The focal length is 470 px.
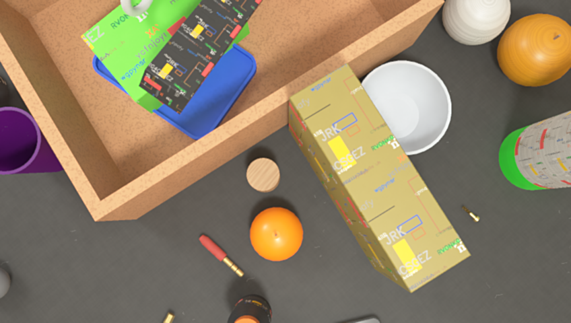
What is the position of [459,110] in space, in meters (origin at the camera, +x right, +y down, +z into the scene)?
(0.213, -0.063, 0.573)

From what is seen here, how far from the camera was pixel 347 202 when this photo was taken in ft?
1.46

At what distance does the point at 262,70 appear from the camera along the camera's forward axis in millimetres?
576

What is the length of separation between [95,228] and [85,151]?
0.384ft

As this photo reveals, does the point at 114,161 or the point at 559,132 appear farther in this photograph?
the point at 114,161

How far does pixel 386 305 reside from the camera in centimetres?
54.9

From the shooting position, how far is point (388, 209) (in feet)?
1.30

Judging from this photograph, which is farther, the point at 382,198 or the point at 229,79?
the point at 229,79

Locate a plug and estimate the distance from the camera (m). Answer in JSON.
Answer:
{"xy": [219, 254], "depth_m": 0.545}

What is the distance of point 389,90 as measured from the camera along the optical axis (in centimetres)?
57.0

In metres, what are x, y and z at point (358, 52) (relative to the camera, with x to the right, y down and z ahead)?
(0.071, -0.106, 0.458)

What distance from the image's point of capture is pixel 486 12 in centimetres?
51.3

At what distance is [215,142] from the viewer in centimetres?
44.9

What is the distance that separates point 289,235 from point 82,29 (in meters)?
0.36

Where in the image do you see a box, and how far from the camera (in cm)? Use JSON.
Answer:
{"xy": [373, 181], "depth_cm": 39.8}

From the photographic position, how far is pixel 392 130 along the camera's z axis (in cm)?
56.7

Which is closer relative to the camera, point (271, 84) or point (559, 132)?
point (559, 132)

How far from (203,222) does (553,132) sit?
1.268 feet

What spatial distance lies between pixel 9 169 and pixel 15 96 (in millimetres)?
129

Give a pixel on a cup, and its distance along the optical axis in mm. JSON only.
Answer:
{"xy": [24, 145], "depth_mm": 545}

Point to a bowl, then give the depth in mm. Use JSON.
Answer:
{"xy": [410, 103], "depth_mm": 570}
